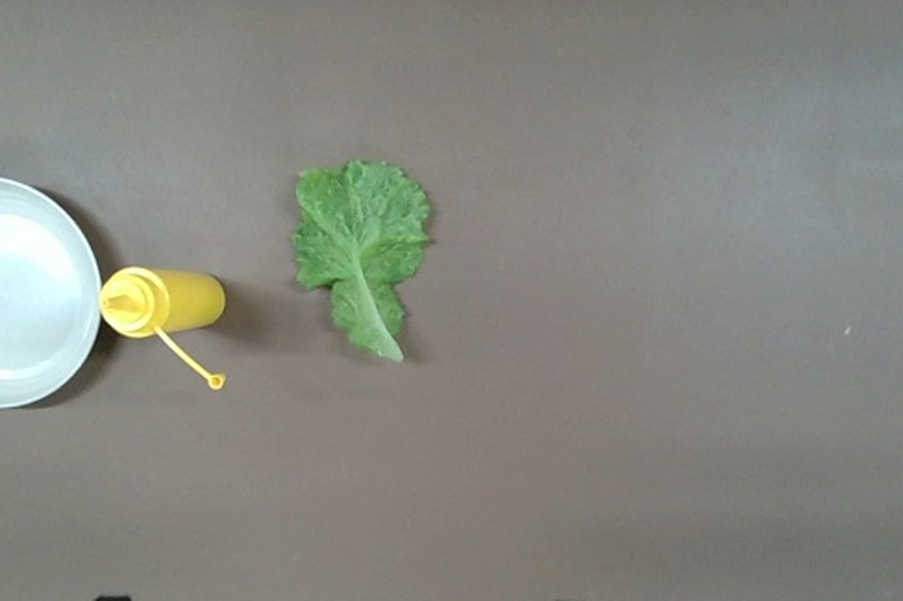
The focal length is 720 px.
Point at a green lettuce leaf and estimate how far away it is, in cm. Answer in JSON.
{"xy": [361, 239], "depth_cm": 59.3}
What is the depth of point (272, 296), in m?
0.623
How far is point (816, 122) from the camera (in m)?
0.581
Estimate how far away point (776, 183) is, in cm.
58.8
